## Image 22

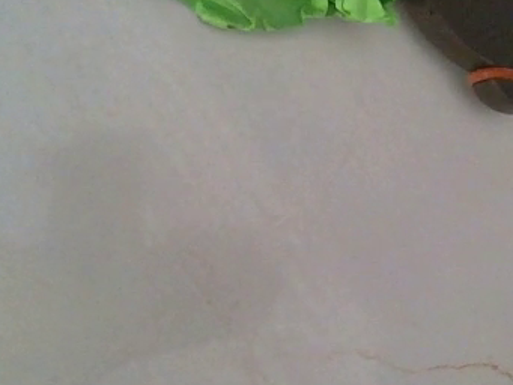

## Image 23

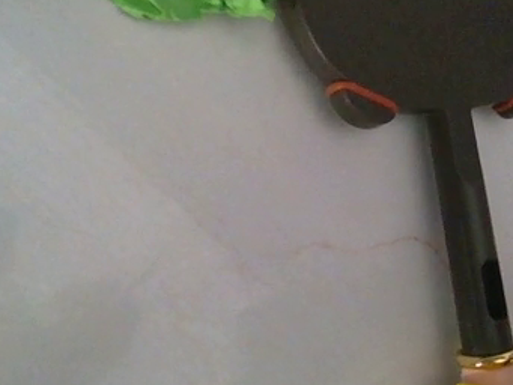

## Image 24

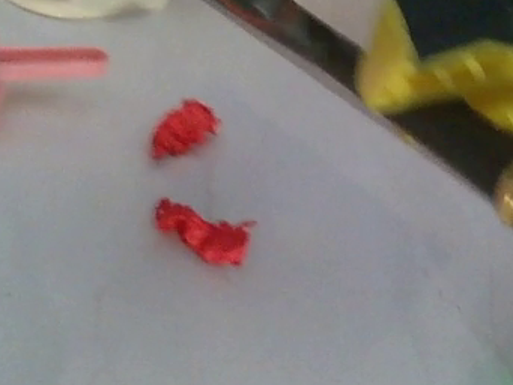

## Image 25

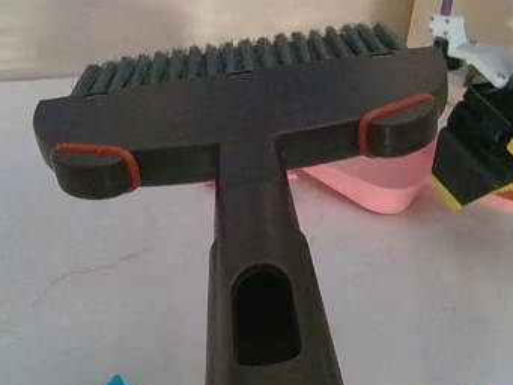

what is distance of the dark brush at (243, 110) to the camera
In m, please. 0.188 m
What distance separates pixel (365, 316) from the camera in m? 0.395 m
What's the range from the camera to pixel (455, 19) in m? 0.437 m
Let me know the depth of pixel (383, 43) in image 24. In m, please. 0.196 m
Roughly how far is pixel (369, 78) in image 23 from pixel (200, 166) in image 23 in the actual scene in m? 0.077 m
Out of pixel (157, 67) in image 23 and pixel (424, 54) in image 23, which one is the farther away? pixel (424, 54) in image 23
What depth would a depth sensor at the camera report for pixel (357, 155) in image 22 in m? 0.184 m
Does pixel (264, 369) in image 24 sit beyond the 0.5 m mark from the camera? no
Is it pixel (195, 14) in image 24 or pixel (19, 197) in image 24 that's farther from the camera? pixel (195, 14) in image 24
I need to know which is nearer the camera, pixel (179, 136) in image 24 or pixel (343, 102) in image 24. pixel (179, 136) in image 24
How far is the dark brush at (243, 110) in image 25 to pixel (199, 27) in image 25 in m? 0.533 m
